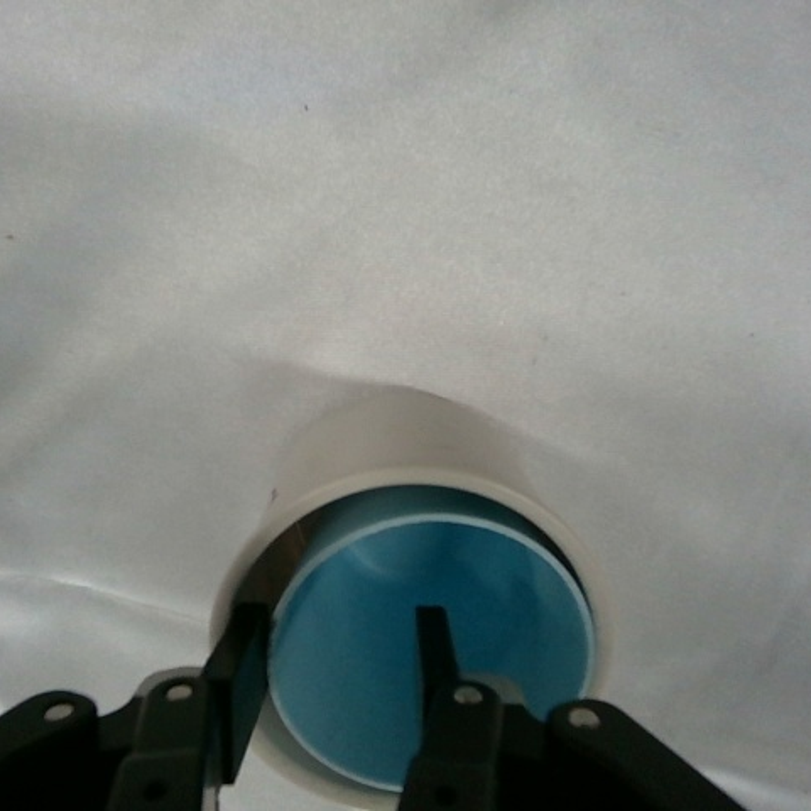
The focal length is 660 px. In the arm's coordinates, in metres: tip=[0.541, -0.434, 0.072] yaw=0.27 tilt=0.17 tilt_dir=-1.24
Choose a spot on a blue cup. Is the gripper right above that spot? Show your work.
Blue cup: pixel (392, 549)
Going straight down, the gripper lands at: (346, 561)
Offset right in the picture: about 0.015 m
Offset up in the picture: about -0.001 m
Picture right, in the arm's axes = (cos(yaw), sin(yaw)) = (cos(0.27), sin(0.27)) = (0.964, 0.267)
Picture up, in the arm's axes = (-sin(yaw), cos(yaw)) = (-0.267, 0.964)
Move = offset right * picture right + offset up * picture up = 0.015 * (0.964, 0.267) + (-0.001) * (-0.267, 0.964) = (0.015, 0.003) m
New position = tip + move = (0.541, -0.434) + (0.015, 0.003) = (0.556, -0.431) m
Length of the move = sqrt(0.015^2 + 0.003^2) = 0.015 m
Lined up (within 0.02 m)? 0.015 < 0.02, so yes
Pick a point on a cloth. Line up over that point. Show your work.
Cloth: pixel (144, 235)
Going straight down, the gripper lands at: (346, 561)
Offset right in the picture: about -0.061 m
Offset up in the picture: about 0.105 m
Picture right, in the arm's axes = (cos(yaw), sin(yaw)) = (cos(0.27), sin(0.27)) = (0.964, 0.267)
Picture up, in the arm's axes = (-sin(yaw), cos(yaw)) = (-0.267, 0.964)
Move = offset right * picture right + offset up * picture up = -0.061 * (0.964, 0.267) + 0.105 * (-0.267, 0.964) = (-0.087, 0.085) m
New position = tip + move = (0.541, -0.434) + (-0.087, 0.085) = (0.454, -0.349) m
Length of the move = sqrt((-0.087)^2 + 0.085^2) = 0.122 m
Lined up before moving (within 0.02 m)? 0.122 >= 0.02, so no
